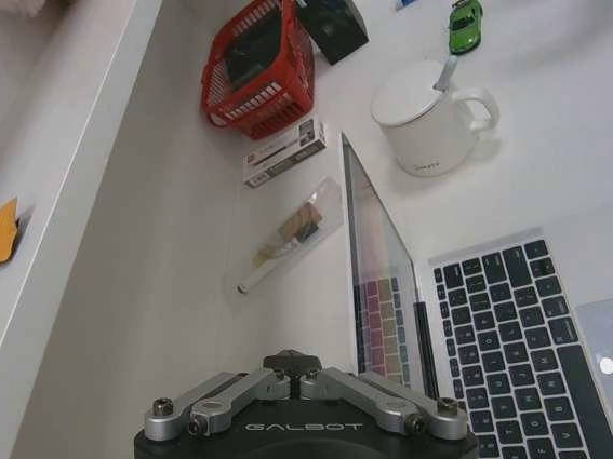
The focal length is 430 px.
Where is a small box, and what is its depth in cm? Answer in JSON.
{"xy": [302, 140], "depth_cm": 64.7}
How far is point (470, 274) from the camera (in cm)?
40.5
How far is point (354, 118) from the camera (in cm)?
62.8
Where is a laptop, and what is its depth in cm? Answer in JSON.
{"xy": [506, 334], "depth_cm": 36.2}
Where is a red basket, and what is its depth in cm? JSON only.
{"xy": [278, 97], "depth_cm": 66.4}
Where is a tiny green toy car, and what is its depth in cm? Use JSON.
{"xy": [463, 31], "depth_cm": 54.0}
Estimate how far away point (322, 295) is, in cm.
52.0
